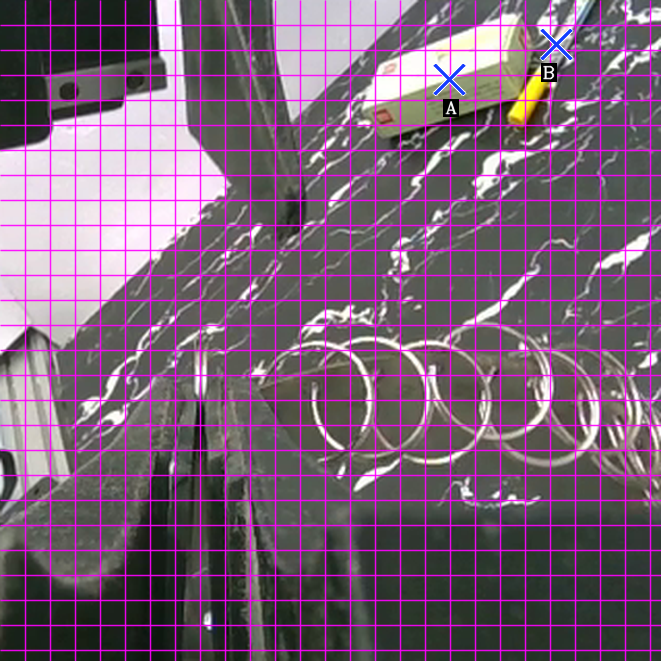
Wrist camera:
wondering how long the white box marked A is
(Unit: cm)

About 12.0 centimeters

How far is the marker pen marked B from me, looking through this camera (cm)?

About 54.4 centimeters

